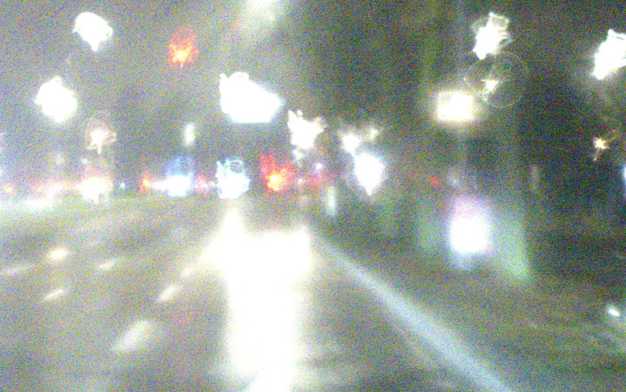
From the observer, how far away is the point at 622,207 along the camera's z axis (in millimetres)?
36702

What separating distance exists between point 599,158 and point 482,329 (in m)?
30.1

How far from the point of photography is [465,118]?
23353mm

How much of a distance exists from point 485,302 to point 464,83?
6.85 metres

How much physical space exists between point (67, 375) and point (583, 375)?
13.7 ft

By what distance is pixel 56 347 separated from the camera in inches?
555

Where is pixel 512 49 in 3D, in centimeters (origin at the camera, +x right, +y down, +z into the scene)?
(251, -183, 1894)

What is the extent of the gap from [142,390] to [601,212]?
95.4 ft

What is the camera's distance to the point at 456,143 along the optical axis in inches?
921

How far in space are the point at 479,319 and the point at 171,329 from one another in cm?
327

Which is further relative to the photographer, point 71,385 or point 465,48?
point 465,48

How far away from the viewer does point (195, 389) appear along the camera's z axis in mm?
11428

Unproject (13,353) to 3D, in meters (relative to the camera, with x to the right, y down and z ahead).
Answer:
(-2.74, 1.43, 13.64)

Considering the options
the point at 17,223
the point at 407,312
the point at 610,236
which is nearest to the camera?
the point at 407,312

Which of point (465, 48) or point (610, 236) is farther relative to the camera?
point (610, 236)

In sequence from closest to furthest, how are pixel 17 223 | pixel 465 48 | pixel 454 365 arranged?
pixel 454 365
pixel 465 48
pixel 17 223

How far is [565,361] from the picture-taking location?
1221cm

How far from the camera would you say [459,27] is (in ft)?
93.3

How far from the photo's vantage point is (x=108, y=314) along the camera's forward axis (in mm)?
17441

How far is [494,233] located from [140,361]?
437 inches

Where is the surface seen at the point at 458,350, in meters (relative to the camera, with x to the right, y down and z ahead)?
(1.31, 1.37, 13.45)

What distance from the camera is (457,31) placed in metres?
28.4

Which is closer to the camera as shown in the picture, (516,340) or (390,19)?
(516,340)
